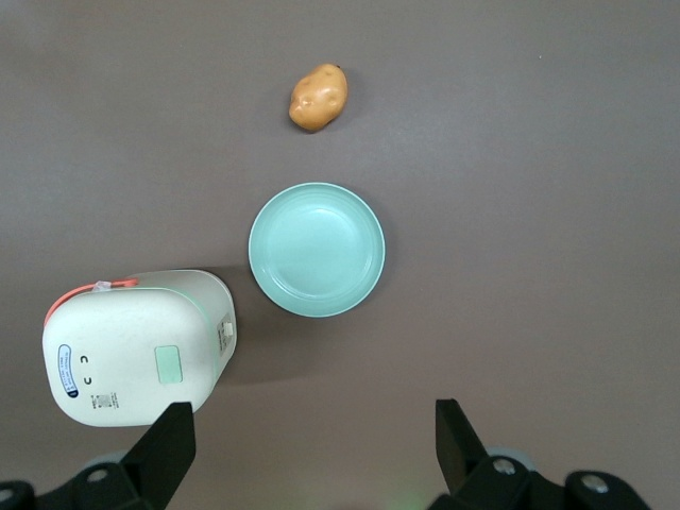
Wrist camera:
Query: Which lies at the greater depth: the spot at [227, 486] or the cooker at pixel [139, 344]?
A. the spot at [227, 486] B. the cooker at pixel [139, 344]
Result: A
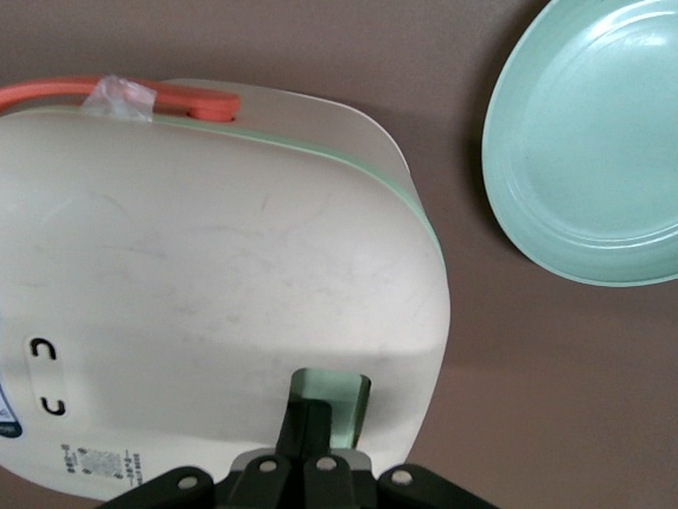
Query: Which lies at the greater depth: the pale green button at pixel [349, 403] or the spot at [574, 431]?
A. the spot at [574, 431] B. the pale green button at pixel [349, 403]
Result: A
